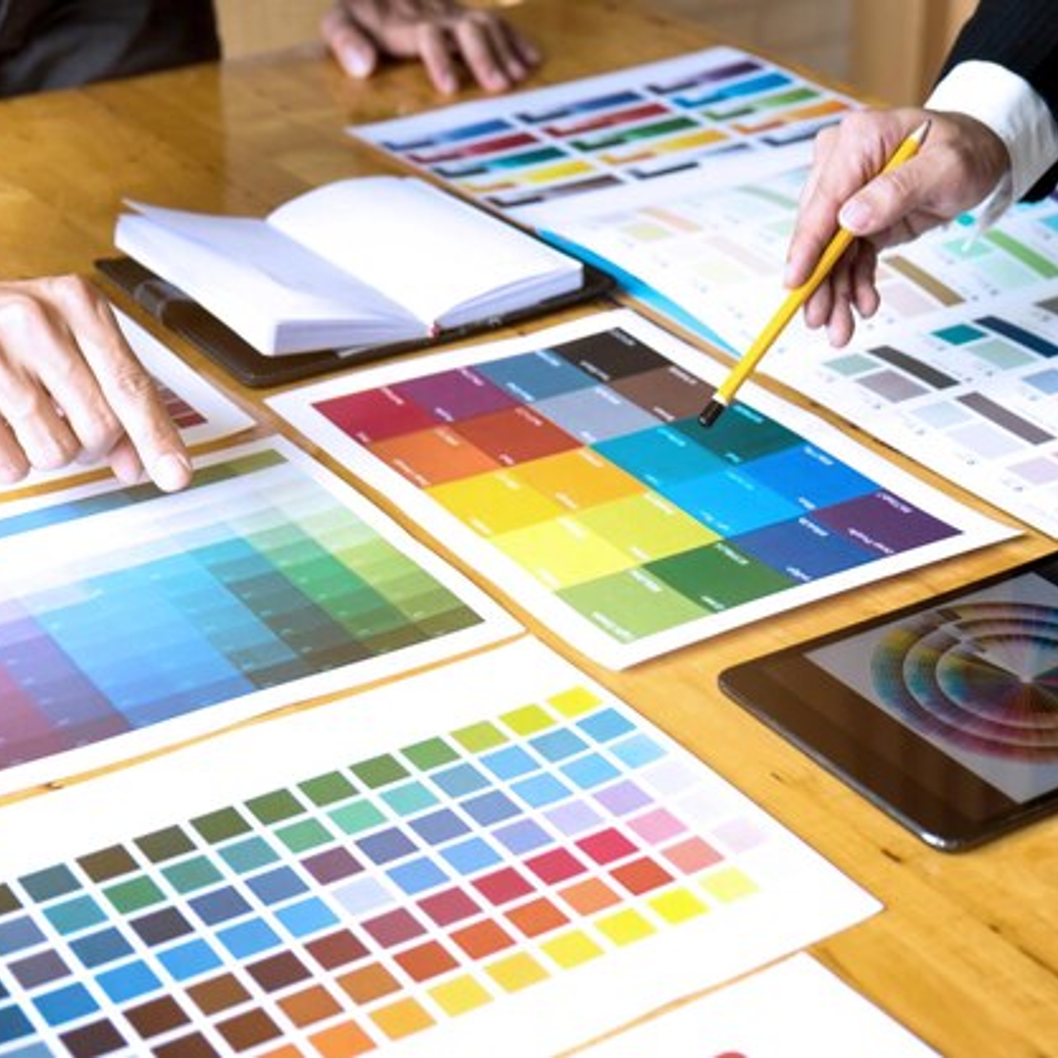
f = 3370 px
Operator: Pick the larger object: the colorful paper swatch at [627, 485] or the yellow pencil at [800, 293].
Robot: the colorful paper swatch
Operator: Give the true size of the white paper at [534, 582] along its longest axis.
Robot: 0.32 m
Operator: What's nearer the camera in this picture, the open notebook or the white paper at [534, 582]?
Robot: the white paper
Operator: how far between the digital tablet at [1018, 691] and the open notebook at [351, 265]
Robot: 0.49 m
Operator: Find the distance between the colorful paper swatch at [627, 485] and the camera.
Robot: 1.49 m
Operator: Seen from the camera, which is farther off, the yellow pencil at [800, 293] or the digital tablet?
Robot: the yellow pencil
